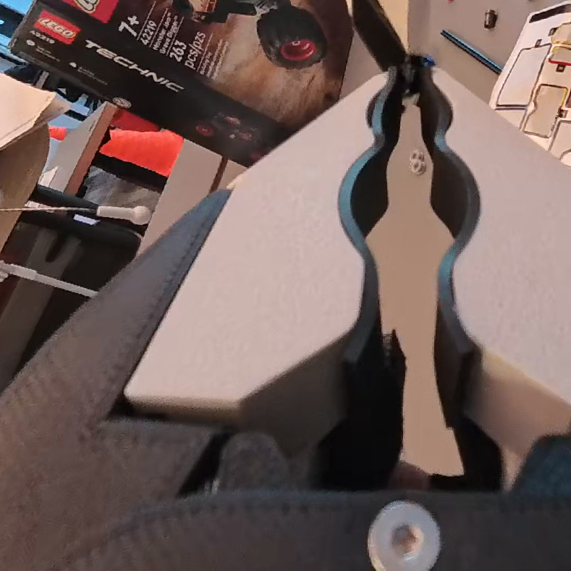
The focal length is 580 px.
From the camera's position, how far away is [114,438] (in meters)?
0.071

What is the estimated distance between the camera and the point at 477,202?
0.087 m

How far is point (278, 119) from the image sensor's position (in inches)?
14.81

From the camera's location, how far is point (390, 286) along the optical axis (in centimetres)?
28.9

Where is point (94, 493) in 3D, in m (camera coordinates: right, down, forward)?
(-0.017, 0.018, 0.068)

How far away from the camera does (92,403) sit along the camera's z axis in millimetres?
75

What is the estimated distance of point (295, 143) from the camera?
105mm

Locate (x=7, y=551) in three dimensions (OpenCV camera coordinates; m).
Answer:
(-0.023, 0.022, 0.066)

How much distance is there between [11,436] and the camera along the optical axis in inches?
2.91

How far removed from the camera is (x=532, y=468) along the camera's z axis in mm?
60

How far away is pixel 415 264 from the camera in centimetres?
27.5
